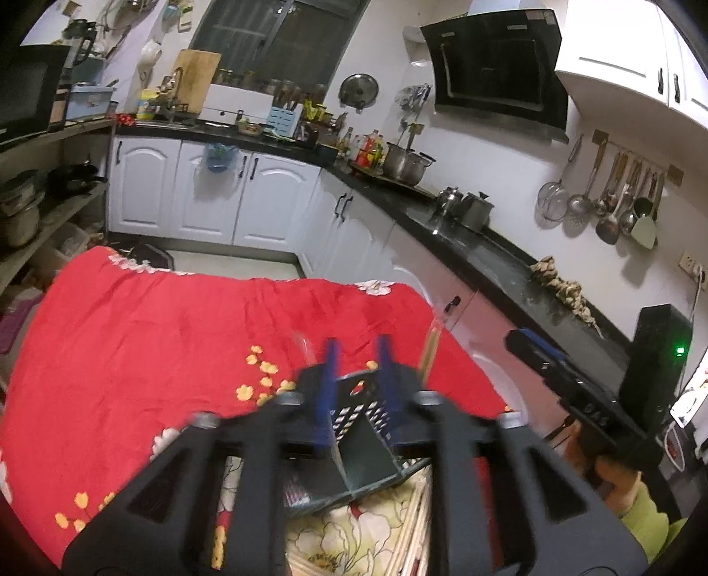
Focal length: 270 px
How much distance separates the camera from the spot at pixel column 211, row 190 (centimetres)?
It's roughly 129.0 cm from the lens.
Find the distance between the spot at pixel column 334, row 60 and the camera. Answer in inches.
Approximately 61.9 in.
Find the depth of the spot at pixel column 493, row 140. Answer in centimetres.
110.5 cm.
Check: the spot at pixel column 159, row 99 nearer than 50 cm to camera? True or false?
false
